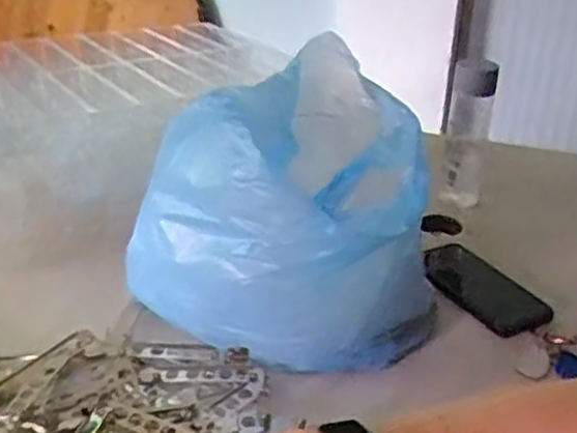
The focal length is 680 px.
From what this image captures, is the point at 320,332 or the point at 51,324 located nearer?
the point at 320,332

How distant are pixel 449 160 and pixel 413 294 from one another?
0.30m

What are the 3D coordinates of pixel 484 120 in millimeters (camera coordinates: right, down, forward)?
(260, -127, 902)

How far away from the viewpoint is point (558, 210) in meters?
1.05

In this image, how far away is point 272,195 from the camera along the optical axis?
50.6 centimetres

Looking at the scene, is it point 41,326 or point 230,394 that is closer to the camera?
point 230,394

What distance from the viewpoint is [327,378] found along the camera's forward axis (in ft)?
2.06

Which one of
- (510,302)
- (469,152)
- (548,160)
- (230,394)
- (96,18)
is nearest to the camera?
(230,394)

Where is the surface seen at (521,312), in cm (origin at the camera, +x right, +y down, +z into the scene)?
(25.6, 10.5, 74.5)

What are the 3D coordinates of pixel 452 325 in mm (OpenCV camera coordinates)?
(162, 108, 674)

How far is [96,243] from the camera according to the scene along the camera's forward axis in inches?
32.12

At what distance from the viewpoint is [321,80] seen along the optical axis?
722 millimetres

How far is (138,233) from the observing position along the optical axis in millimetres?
637

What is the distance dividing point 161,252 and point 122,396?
0.416 feet

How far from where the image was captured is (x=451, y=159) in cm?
87.7

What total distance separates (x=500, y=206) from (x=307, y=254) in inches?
20.53

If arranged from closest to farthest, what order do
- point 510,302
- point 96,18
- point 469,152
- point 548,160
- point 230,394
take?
point 230,394 → point 510,302 → point 469,152 → point 548,160 → point 96,18

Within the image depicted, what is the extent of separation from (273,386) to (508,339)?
0.24m

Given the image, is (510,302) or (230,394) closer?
(230,394)

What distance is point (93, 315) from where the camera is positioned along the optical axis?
0.84 meters

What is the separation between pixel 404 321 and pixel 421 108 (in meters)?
1.50

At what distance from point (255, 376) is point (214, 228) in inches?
6.00

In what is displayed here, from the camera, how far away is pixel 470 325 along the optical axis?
26.73 inches
